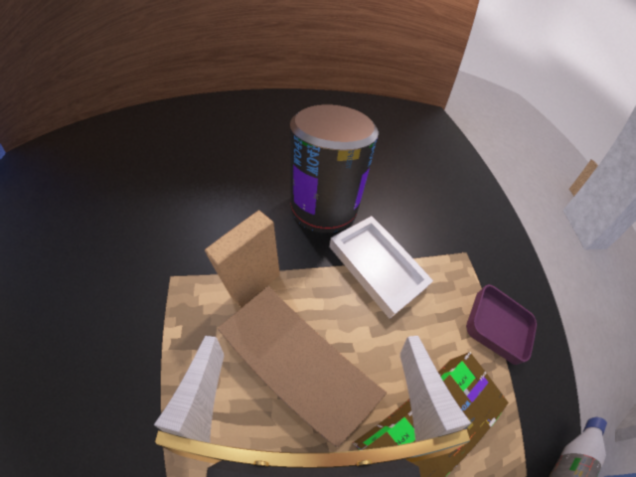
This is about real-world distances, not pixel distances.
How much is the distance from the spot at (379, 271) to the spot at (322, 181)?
9.9 cm
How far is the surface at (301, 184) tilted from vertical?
0 deg
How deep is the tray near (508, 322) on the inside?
1.2 cm
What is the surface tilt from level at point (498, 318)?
0 deg
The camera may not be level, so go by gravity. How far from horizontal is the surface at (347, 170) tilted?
90 deg
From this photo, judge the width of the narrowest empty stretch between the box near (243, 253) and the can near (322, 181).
5.5 cm
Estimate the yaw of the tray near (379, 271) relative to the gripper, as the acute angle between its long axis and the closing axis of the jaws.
56 deg
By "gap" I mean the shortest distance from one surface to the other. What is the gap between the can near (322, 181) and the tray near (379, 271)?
0.8 cm
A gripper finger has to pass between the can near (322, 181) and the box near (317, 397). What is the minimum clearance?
7.9 cm
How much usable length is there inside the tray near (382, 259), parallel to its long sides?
7.9 cm
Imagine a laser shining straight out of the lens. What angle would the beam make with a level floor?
54 deg
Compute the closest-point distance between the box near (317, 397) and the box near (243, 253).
0.8 cm
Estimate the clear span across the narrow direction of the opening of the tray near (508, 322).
5.6 cm
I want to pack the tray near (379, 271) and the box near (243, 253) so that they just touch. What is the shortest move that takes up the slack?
5.8 cm
